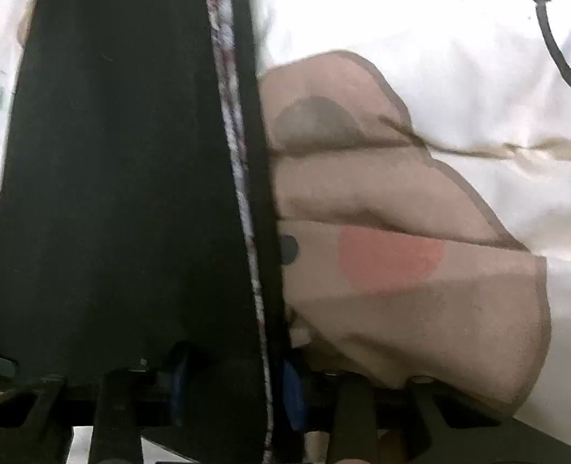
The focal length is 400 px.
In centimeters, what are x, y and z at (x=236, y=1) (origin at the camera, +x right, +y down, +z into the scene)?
(-2.0, -10.6, 16.5)

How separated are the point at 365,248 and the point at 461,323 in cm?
4.0

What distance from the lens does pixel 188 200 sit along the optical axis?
6.43 inches

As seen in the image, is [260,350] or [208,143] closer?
[260,350]

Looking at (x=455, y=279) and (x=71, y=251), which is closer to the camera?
(x=455, y=279)

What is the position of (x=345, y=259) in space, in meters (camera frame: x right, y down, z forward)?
(0.020, 0.009, 0.136)

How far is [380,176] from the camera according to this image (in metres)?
0.136

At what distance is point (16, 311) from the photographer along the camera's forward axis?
27.5cm

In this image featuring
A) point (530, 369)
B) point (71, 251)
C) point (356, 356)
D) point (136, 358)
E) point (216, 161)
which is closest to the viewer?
point (530, 369)

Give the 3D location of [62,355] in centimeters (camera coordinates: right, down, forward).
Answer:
(-14.8, 8.2, 23.3)

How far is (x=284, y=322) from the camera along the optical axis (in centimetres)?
14.0

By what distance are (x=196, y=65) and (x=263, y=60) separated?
2.9 cm

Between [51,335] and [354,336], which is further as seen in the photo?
[51,335]

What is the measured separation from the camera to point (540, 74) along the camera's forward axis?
0.101 metres

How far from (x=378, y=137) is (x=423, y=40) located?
0.040 m

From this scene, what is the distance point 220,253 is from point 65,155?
0.425 feet

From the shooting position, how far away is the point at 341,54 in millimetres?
142

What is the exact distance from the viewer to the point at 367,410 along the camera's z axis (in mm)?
76

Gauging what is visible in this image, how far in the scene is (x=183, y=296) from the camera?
0.531 feet

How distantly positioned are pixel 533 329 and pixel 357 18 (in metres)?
0.124

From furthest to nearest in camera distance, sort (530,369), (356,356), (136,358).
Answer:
1. (136,358)
2. (356,356)
3. (530,369)

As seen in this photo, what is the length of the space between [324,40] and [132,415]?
145 millimetres

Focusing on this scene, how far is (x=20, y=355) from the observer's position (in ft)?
0.901
